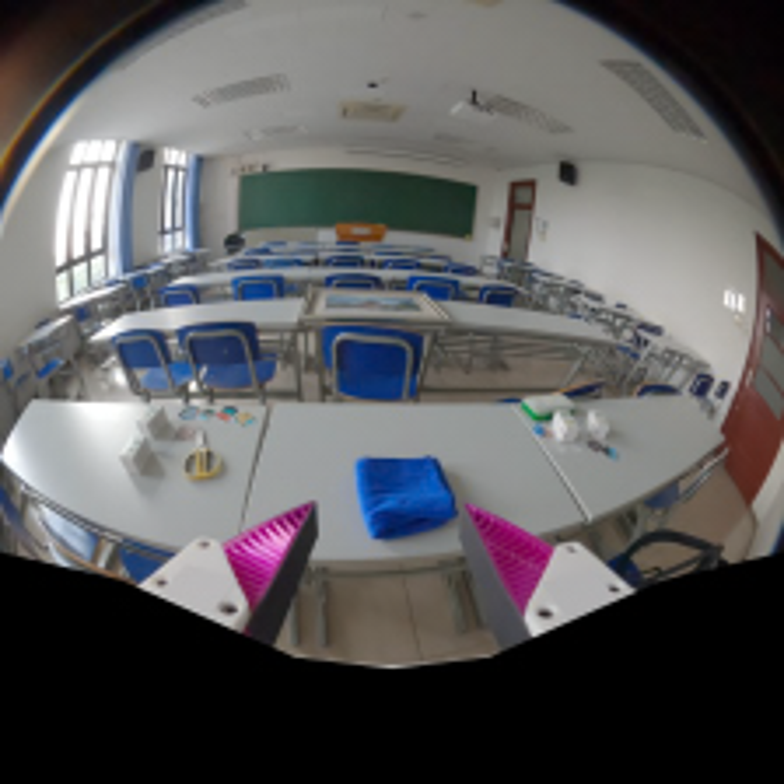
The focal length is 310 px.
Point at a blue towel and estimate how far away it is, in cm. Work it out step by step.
Position in the image: (397, 495)
Edge pixels: (362, 499), (453, 494)
Size in pixels = sqrt((453 - 362)**2 + (499 - 494)**2) = 91 px
Actual size ~ 14.3 cm
Depth = focal length * actual size / size in pixels = 310 * 14.3 / 91 = 48.7 cm
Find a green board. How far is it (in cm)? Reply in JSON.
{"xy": [306, 197], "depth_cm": 564.6}
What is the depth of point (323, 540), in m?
0.409
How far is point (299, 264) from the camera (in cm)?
271.8
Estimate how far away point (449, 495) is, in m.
0.459
